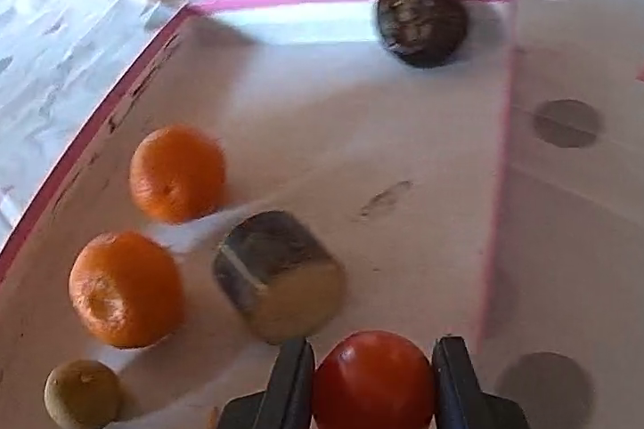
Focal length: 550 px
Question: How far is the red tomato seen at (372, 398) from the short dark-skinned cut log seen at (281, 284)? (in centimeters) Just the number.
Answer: 6.2

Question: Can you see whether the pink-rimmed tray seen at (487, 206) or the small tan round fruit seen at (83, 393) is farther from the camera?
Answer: pink-rimmed tray

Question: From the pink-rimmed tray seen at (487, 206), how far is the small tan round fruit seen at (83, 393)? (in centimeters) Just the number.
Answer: 15.7

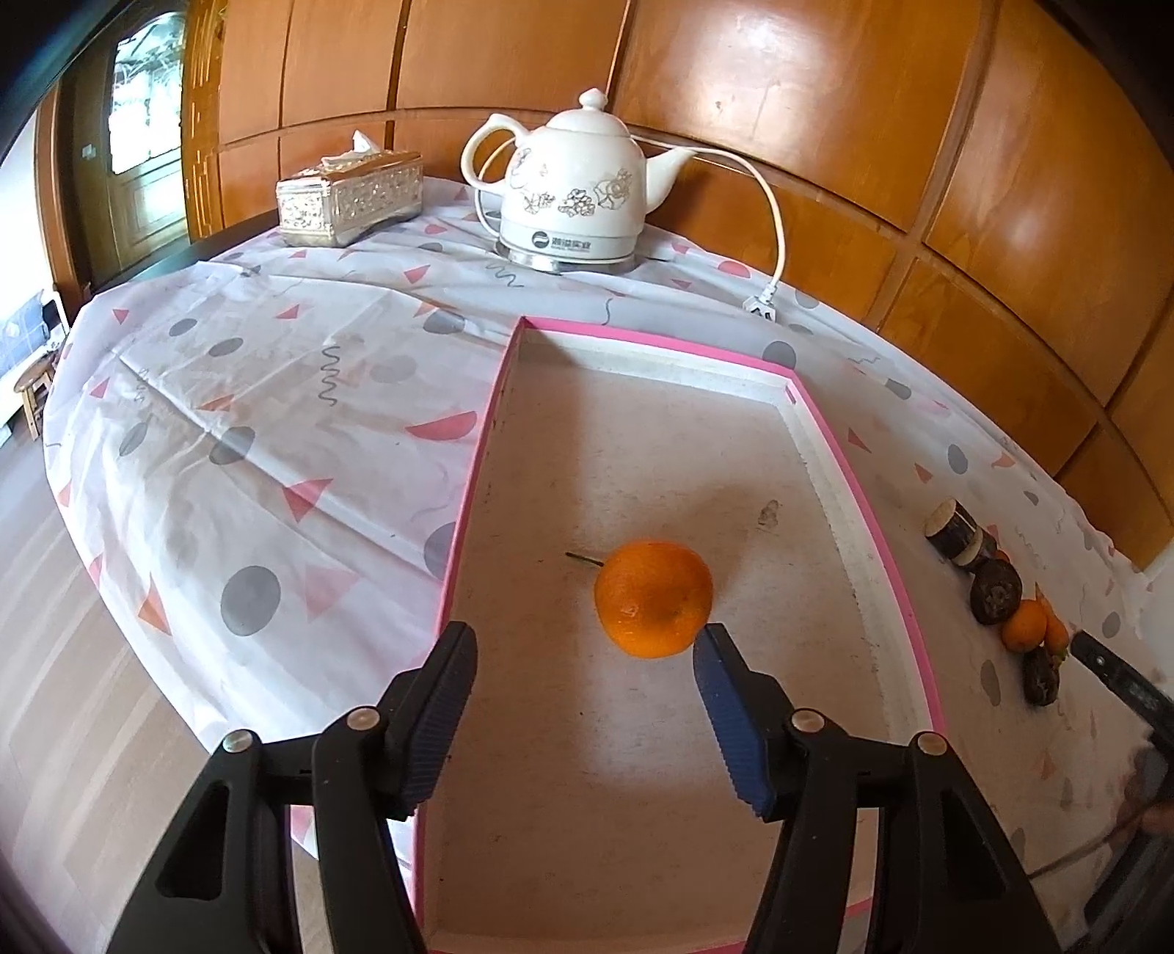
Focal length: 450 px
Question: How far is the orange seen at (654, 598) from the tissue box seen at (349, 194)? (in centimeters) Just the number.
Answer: 53.4

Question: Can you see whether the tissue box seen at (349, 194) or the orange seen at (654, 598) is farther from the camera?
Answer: tissue box

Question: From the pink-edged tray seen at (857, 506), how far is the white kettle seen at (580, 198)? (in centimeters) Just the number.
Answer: 34.5

